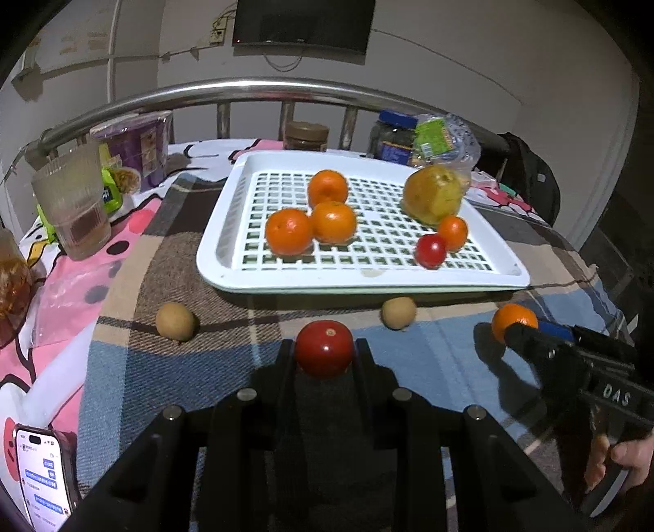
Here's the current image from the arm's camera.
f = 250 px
> Depth estimate for pixel (401, 275), please. (Unit: mm) Reply in plain English.
Roughly 166 mm from the viewpoint.
> Depth estimate for the white plastic grid tray at (368, 280), please. (Unit: mm) Reply in plain English.
Roughly 158 mm from the viewpoint.
> Depth estimate for the round red tomato at (324, 348), please. (Unit: mm) Reply in plain English.
Roughly 110 mm from the viewpoint.
> Depth estimate for pixel (419, 197), please. (Unit: mm) Reply in plain English.
Roughly 253 mm from the viewpoint.
